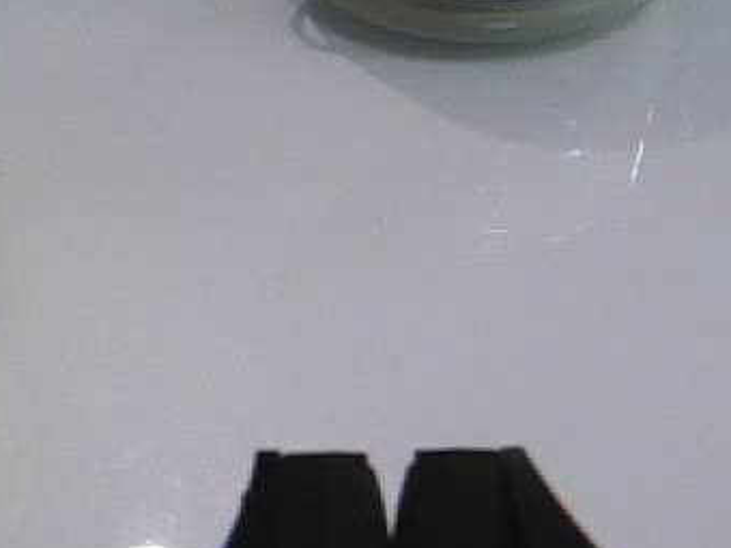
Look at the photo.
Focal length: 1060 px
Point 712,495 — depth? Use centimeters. About 38.0 cm.
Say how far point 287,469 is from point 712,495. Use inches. About 12.0 in.
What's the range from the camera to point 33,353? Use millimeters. About 445 mm.
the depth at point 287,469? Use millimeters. About 111 mm.
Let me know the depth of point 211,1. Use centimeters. About 66.5 cm.
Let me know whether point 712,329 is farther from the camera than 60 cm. No.
